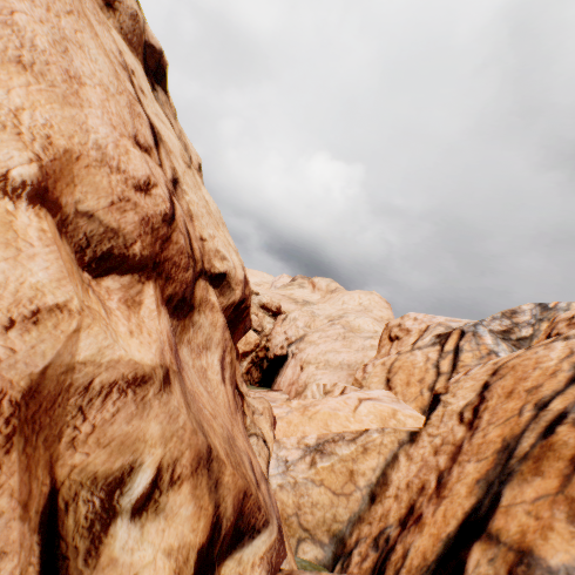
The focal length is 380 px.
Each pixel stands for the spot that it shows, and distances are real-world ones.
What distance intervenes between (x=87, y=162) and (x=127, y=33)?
565cm

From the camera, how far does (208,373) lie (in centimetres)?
609

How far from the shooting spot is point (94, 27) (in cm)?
543

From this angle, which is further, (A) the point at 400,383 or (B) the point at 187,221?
(A) the point at 400,383

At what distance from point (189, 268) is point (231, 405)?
2.62 meters

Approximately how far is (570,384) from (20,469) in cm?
1178

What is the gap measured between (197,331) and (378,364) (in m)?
24.1

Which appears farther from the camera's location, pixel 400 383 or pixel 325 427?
pixel 400 383

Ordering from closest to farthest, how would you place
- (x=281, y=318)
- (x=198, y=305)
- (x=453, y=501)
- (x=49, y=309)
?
(x=49, y=309) < (x=198, y=305) < (x=453, y=501) < (x=281, y=318)

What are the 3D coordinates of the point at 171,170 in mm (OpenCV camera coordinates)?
(-2154, -2172, 6992)

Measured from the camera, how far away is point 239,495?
185 inches

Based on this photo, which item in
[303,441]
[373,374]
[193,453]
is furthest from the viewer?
[373,374]

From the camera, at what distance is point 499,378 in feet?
44.1

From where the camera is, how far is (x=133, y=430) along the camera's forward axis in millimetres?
3361

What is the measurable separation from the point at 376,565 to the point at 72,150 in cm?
1296

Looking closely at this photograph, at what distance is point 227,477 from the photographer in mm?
4466

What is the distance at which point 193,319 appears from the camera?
6.13m

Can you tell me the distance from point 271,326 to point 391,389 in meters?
20.3

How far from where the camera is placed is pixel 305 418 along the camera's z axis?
74.4 ft

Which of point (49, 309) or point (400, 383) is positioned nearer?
point (49, 309)

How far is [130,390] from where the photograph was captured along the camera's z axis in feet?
11.0

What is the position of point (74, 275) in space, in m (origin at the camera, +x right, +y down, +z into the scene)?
(-1.84, -0.11, 3.25)

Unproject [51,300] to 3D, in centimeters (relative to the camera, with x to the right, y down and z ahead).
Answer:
(-180, 10, 286)
